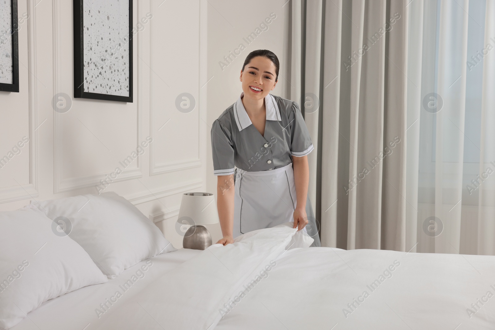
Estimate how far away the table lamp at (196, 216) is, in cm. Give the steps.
Opposite edges: (198, 192), (198, 249)
Real size ≈ 32.4 cm
Size in pixels = 249 - 192 = 57 px
Focal length ≈ 380 px
Distance = focal length * real size / size in pixels = 380 * 32.4 / 57 = 216.0 cm
